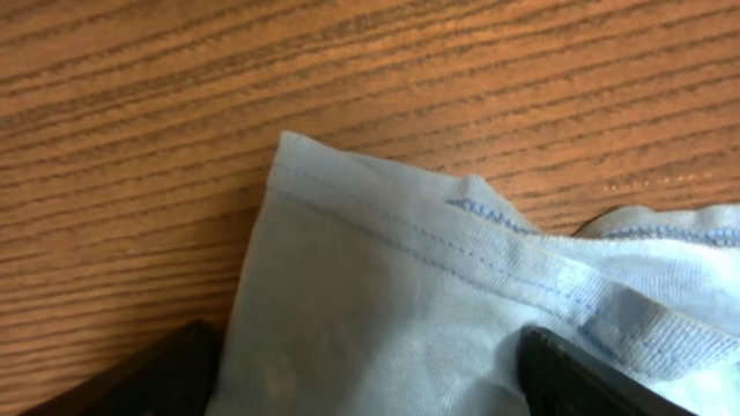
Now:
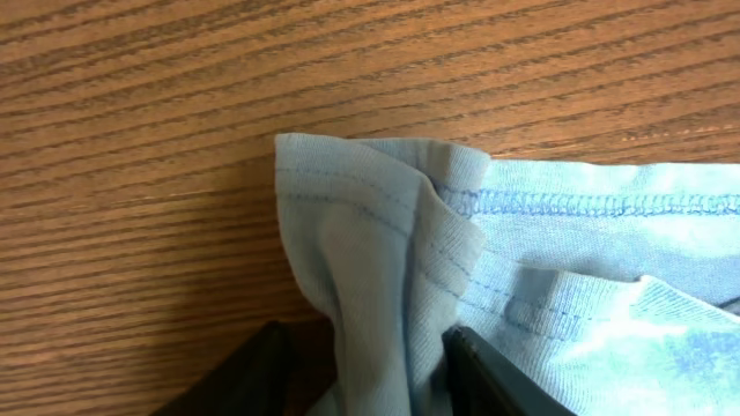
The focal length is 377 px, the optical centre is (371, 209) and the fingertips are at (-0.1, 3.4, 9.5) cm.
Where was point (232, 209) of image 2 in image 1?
[214, 263]
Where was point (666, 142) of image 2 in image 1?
[647, 191]
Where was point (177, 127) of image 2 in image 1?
[162, 181]
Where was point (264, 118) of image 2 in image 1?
[247, 171]
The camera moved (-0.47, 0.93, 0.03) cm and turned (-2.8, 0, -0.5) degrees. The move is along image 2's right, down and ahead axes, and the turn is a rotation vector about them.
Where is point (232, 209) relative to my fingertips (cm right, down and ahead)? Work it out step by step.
Match in image 1: (214, 263)
Lens distortion: small
Without the rotation = (214, 263) rotated by (2.8, 0, 0.5) degrees = (215, 243)
Parallax in y = 243 − 209 = 34 px
Pixels from centre = 243 − 209 = 34 px
Depth = (focal length × move down − pixels from centre × move ahead) / parallax = (377 × 0.93 − 34 × 0.03) / 34 = (350.61 − 1.02) / 34 = 349.59 / 34 = 10.3 cm
Right of the camera = (x − centre x) × depth / focal length = (232 − 371) × 10.3 / 377 = -3.8 cm
Down from the camera = (y − centre y) × depth / focal length = (209 − 209) × 10.3 / 377 = 0.0 cm
From the fingertips = (right, down, depth) − fingertips = (-3.8, 0.0, 10.3) − (-0.1, 3.4, 9.5) = (-3.7, -3.4, 0.8) cm
Would closing now pinch that exact spot? no
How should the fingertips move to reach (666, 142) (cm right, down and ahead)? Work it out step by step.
Match in image 1: (647, 191)
Lens distortion: small
Without the rotation = (647, 191) rotated by (2.8, 0, 0.5) degrees = (648, 175)
Parallax in y = 175 − 142 = 33 px
Pixels from centre = 175 − 209 = -34 px
Depth = (focal length × move down − pixels from centre × move ahead) / parallax = (377 × 0.93 − (-34) × 0.03) / 33 = (350.61 − (-1.02)) / 33 = 351.63 / 33 = 10.7 cm
Right of the camera = (x − centre x) × depth / focal length = (666 − 371) × 10.7 / 377 = 8.4 cm
Down from the camera = (y − centre y) × depth / focal length = (142 − 209) × 10.7 / 377 = -1.9 cm
From the fingertips = (right, down, depth) − fingertips = (8.4, -1.9, 10.7) − (-0.1, 3.4, 9.5) = (8.5, -5.3, 1.2) cm
Would closing now pinch that exact spot? no
